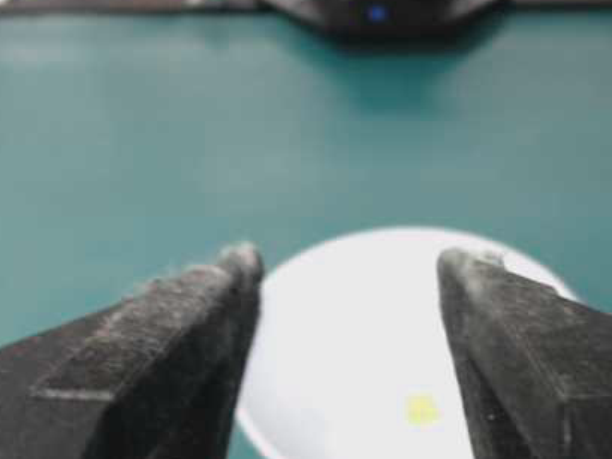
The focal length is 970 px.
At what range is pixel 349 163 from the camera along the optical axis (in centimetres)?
61.5

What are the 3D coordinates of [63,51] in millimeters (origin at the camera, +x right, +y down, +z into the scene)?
(-182, -134, 744)

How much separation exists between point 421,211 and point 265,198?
0.310 ft

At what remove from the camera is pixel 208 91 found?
0.689 meters

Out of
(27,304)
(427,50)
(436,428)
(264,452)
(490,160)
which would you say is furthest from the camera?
(427,50)

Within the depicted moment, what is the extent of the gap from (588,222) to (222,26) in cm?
34.6

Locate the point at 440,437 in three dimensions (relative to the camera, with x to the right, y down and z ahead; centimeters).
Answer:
(6.0, 9.2, 42.9)

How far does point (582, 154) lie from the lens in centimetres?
61.1

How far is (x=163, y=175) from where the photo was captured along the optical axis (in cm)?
61.4

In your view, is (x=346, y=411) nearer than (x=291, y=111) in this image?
Yes

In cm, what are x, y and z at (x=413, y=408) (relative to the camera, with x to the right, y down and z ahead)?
(4.9, 8.1, 43.8)

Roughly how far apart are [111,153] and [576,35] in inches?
14.17

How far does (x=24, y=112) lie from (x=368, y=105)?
0.236 metres

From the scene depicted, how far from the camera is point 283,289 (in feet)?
1.423

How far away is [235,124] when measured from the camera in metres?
0.655

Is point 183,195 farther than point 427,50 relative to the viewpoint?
No

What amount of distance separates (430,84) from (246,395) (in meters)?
0.359

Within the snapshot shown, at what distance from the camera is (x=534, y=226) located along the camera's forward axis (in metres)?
0.557

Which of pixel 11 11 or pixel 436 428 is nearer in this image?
pixel 436 428

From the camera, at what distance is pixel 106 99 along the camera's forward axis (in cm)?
68.8

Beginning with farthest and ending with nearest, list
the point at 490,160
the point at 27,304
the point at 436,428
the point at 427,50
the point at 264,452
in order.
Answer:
the point at 427,50 → the point at 490,160 → the point at 27,304 → the point at 436,428 → the point at 264,452

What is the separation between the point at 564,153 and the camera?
613mm

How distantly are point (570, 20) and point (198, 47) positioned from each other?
0.952ft
